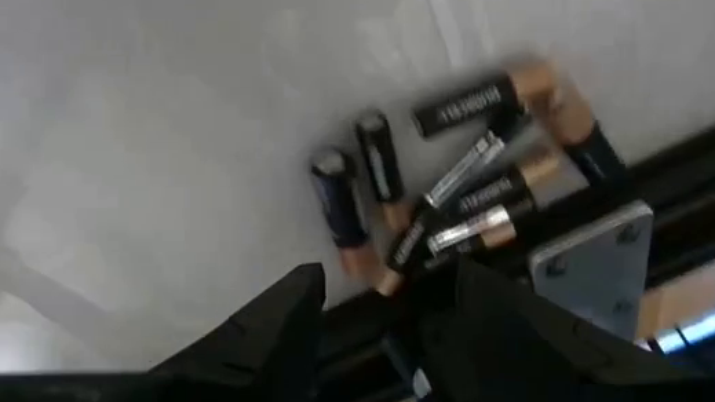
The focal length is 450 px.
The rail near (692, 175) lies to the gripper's right.
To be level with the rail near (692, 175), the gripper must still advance 3.1 inches.
